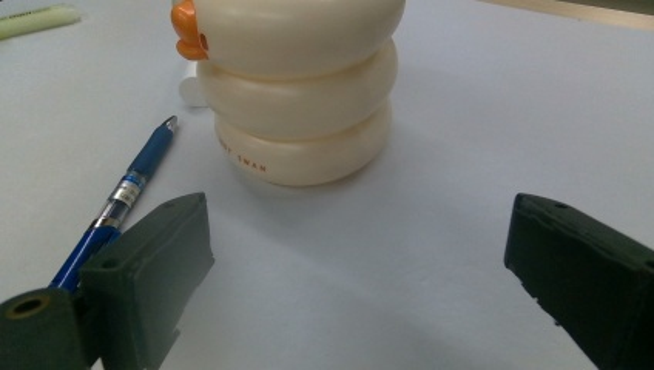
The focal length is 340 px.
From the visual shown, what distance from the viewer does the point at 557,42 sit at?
0.916 ft

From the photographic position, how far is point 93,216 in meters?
0.178

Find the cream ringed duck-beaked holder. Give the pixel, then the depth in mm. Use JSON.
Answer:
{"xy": [298, 93], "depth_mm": 139}

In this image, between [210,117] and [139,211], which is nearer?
[139,211]

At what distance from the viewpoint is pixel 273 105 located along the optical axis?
0.142 meters

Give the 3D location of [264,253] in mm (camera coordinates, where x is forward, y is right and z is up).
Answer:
(158, -29, -33)

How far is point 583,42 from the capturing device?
0.277m

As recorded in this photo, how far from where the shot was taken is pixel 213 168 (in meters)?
0.198

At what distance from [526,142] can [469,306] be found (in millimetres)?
116

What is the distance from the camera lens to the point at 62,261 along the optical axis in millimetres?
160

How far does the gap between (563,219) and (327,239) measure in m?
0.103

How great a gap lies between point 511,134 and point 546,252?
0.149 meters

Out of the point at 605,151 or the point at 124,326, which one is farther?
the point at 605,151

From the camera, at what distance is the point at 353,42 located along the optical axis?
0.417 ft

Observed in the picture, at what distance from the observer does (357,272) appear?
0.150m

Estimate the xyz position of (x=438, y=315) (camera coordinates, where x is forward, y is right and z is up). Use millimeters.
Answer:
(136, 46, -53)

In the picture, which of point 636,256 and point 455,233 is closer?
point 636,256
